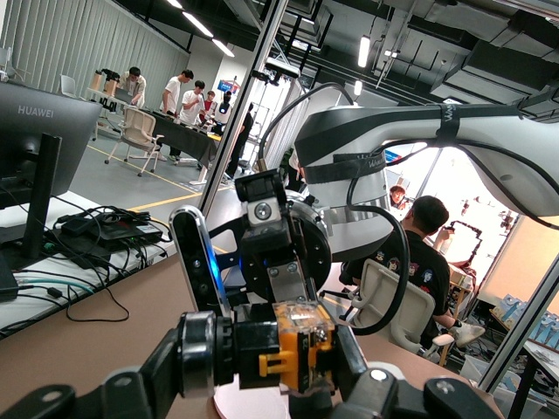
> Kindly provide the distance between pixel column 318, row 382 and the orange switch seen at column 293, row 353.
18 millimetres
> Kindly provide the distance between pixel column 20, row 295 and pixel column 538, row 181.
957 millimetres
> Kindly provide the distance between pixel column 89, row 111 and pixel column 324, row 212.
925 millimetres
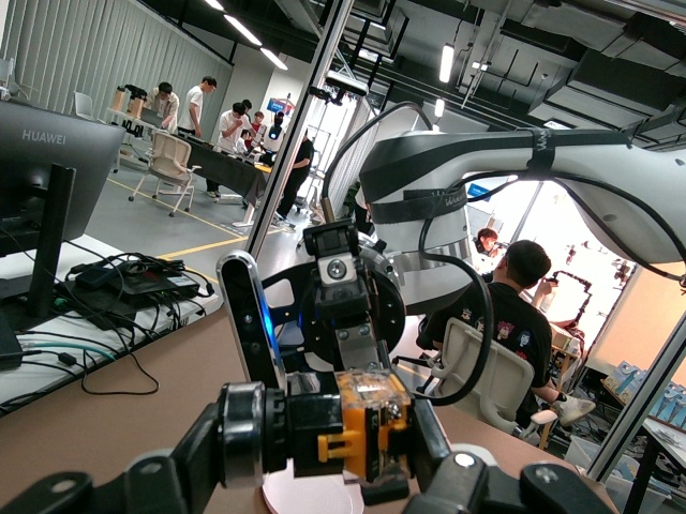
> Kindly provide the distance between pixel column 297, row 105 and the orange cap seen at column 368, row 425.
1130 millimetres
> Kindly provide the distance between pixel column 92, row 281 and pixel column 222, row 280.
932 millimetres
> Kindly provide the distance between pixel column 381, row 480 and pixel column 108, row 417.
725 millimetres
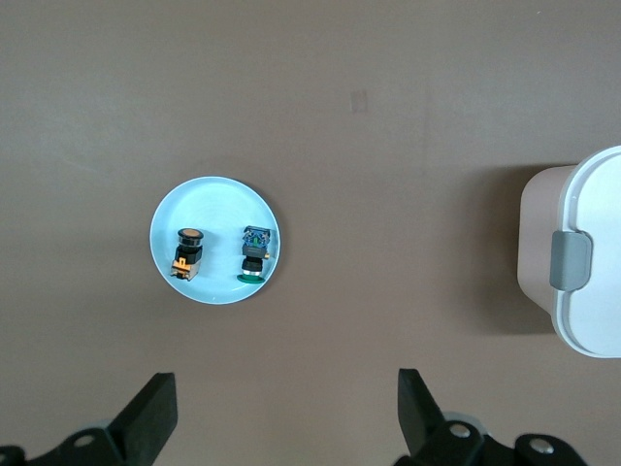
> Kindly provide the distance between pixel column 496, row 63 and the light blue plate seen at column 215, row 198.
429 millimetres
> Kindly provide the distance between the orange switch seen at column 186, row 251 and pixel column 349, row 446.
408 millimetres
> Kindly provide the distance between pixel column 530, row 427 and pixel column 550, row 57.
563 millimetres
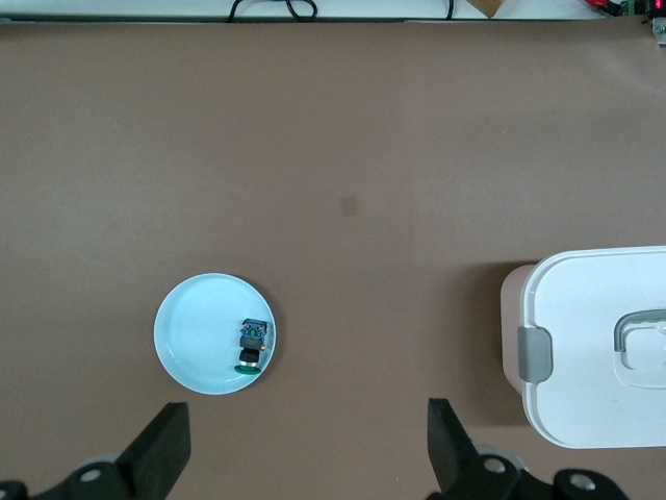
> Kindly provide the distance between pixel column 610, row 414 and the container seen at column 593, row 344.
85 millimetres
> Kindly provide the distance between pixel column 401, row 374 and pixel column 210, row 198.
401 millimetres
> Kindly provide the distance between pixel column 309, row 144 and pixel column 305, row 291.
225 millimetres
